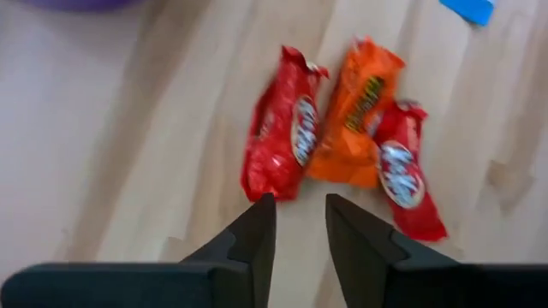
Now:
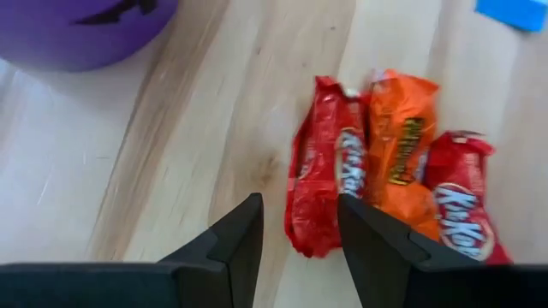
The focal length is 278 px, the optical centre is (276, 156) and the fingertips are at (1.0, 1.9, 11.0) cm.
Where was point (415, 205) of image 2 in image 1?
[362, 150]
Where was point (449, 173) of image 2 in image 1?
[393, 133]
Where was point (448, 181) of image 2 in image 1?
[391, 139]
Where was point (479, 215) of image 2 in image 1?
[413, 169]
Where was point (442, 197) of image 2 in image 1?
[386, 153]
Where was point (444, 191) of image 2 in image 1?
[389, 148]
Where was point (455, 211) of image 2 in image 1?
[395, 165]
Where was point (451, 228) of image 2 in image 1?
[391, 179]
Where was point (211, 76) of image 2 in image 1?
[207, 32]
